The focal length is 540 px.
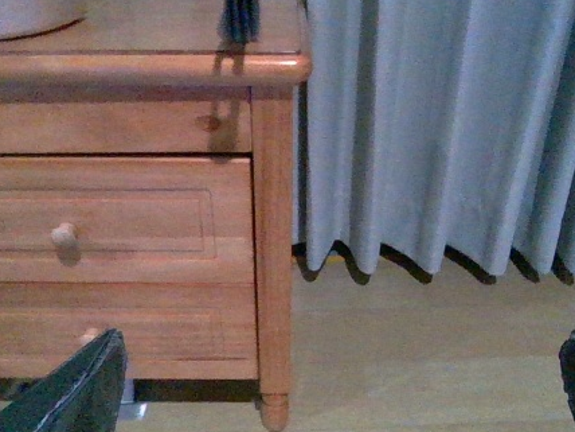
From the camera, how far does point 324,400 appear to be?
784 millimetres

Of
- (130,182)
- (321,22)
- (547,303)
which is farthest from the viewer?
(547,303)

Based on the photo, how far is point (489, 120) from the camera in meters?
0.85

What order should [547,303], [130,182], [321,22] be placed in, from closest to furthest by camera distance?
[130,182] → [321,22] → [547,303]

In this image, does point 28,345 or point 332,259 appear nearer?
point 28,345

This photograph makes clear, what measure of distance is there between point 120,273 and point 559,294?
822mm

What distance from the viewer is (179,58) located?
45.6 cm

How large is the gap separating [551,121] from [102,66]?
705mm

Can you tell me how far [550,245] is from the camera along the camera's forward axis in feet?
3.09

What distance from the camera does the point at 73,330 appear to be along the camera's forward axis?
612 mm

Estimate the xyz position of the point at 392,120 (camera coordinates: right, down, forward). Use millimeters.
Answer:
(170, -154, 864)

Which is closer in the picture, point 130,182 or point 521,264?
point 130,182

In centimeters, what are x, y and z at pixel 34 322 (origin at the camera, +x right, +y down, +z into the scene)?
(-28.9, 12.1, 60.8)

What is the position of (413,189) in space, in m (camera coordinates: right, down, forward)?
(0.217, -0.046, 0.923)

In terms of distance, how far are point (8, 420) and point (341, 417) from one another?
73.8 centimetres

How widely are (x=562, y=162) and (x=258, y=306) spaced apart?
584mm

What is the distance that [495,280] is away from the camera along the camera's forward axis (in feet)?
3.40

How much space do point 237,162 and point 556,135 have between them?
60.1 cm

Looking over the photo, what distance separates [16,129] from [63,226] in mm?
102

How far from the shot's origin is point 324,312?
0.97m

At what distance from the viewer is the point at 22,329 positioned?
0.61 m

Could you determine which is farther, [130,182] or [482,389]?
[482,389]

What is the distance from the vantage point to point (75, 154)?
20.49 inches
